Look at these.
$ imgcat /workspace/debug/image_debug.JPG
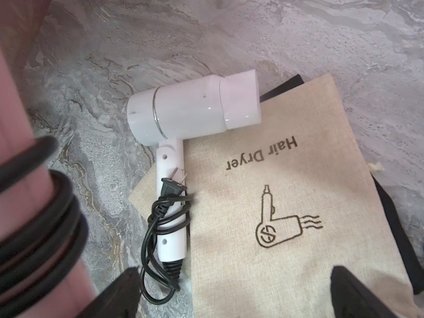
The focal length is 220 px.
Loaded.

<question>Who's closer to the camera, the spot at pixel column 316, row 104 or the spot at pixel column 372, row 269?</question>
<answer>The spot at pixel column 372, row 269</answer>
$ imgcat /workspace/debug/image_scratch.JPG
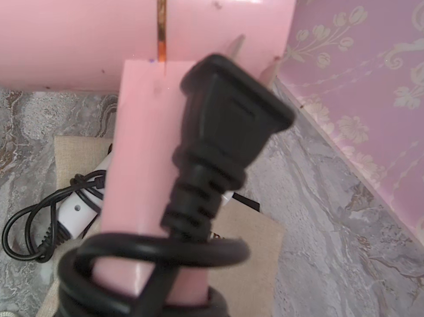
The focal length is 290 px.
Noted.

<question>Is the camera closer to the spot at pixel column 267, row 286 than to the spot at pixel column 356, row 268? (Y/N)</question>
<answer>Y</answer>
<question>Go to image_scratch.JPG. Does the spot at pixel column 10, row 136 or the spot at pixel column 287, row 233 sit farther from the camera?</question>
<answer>The spot at pixel column 287, row 233</answer>
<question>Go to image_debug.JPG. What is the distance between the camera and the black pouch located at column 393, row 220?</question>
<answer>About 194 mm</answer>
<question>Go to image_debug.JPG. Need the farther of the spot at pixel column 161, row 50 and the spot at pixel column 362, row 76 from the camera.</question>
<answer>The spot at pixel column 161, row 50</answer>
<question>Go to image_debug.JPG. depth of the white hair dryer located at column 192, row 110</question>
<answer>About 248 mm</answer>
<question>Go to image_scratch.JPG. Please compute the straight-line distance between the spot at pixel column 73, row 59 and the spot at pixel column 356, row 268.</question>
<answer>About 480 mm</answer>
